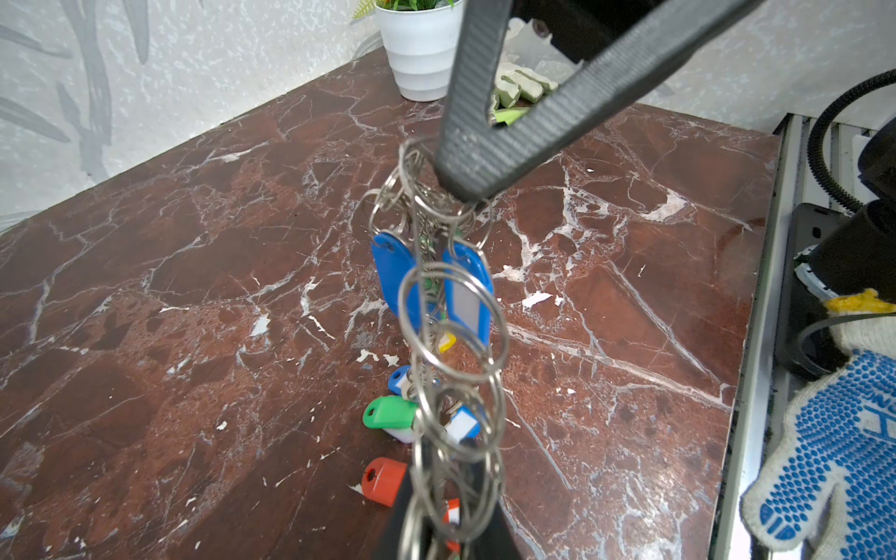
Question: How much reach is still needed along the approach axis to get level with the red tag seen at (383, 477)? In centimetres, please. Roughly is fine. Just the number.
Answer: 6

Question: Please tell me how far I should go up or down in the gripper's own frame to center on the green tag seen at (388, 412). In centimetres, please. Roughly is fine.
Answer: 8 down

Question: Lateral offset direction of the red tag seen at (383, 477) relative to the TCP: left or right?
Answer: left

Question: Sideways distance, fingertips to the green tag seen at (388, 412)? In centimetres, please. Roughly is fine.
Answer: 4 to the left

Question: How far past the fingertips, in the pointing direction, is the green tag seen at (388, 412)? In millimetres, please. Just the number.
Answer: 91

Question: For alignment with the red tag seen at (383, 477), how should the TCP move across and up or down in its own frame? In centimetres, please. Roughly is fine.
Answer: 4 to the left; 10 down

